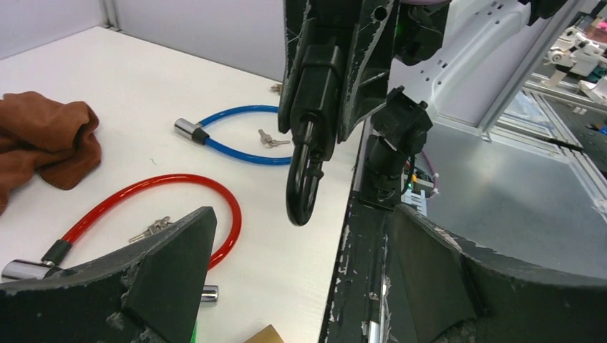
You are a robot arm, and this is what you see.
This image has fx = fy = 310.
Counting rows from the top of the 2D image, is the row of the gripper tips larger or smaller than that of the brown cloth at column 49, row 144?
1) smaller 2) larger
2
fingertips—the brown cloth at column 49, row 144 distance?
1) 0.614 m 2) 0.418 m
2
